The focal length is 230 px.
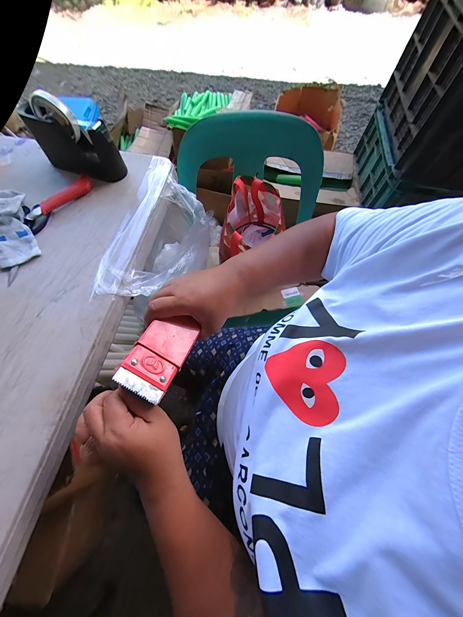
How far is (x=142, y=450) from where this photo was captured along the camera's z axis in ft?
0.729

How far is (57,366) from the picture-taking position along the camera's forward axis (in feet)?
1.152

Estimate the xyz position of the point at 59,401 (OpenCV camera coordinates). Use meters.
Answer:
(-0.247, 0.133, 0.333)

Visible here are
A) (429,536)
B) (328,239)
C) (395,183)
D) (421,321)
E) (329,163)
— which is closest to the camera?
(429,536)

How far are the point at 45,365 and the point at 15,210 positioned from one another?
12.65 inches

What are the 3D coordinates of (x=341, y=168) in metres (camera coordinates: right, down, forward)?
(0.512, -0.653, 1.081)

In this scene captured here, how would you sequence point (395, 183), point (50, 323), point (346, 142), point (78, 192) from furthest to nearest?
point (346, 142), point (395, 183), point (78, 192), point (50, 323)

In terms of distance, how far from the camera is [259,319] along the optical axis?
26.07 inches

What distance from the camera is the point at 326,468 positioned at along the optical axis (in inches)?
6.53

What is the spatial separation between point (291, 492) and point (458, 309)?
0.577 ft

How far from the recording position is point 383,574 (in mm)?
126

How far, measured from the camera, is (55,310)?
1.283ft

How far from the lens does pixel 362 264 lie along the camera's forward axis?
225 mm

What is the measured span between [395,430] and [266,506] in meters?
0.114

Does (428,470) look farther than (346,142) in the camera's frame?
No

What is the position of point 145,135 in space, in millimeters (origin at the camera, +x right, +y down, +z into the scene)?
(-447, -896, 1199)

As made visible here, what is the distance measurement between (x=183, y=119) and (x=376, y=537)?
1.360 m

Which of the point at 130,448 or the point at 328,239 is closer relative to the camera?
the point at 130,448

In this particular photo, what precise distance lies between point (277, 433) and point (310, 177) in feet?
2.330

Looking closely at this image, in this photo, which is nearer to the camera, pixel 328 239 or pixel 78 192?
pixel 328 239

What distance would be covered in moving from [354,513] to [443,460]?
6.6 centimetres

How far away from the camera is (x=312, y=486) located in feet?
0.548

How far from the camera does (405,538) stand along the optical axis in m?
0.123
